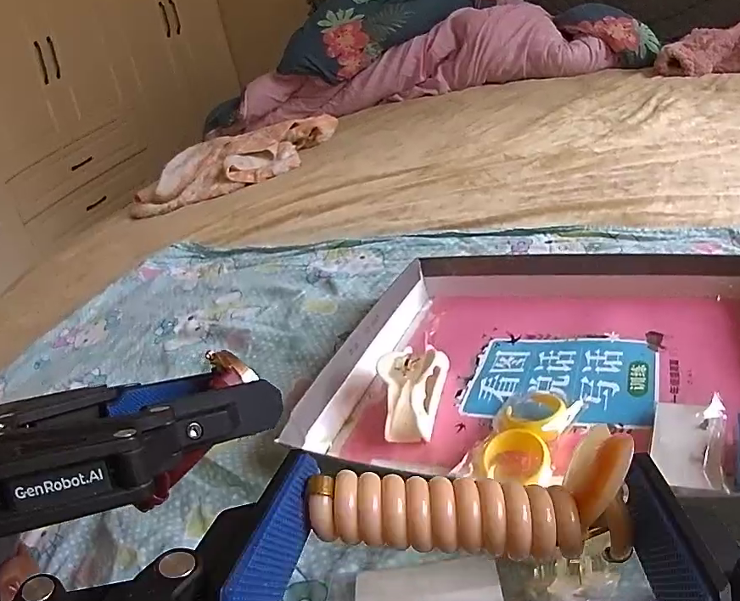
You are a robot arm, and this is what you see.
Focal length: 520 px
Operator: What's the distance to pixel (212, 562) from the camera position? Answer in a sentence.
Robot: The depth is 7.7 cm.
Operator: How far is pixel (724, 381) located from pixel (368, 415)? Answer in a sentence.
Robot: The distance is about 23.1 cm.
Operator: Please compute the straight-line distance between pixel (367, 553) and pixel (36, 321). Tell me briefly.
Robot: approx 80.6 cm
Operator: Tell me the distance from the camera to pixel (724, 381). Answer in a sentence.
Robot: Pixel (724, 381) sits about 26.1 cm away.
